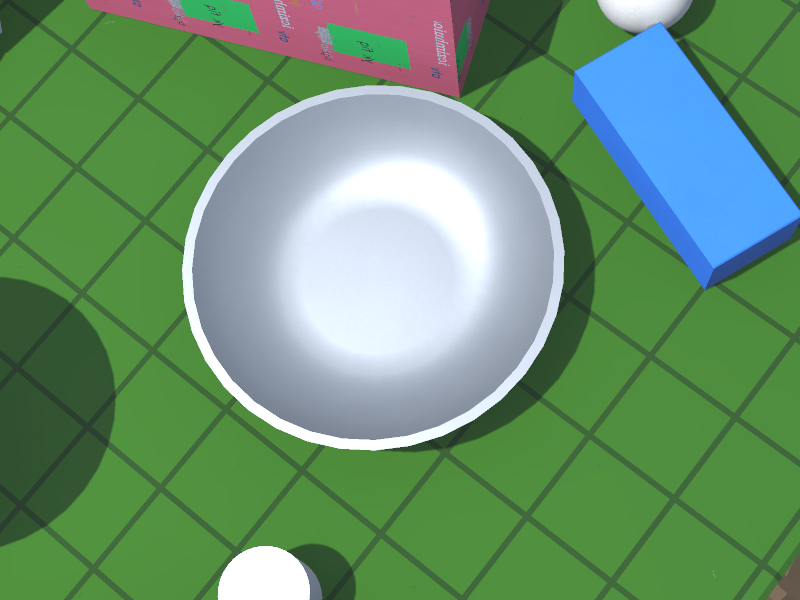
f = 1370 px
**Could you estimate how far the bowl near 373,267 is from the camera in cm? A rough figure will do. Leave out the unit.**
42

**Give the 3D distance separating the block near 684,155 and the bowl near 373,267. I need it in cm. A rough figure will do. Leave out the unit.**
10

**depth of pixel 66,596
I need it in cm. A rough figure will do. Leave out the unit.**
41

**Could you estimate how far pixel 505,342 is from the camera in cm? A rough figure will do. Leave out the unit.**
40

**What distance separates pixel 330,17 from pixel 93,81 in cm? A rough figure will do. Leave out the unit.**
9

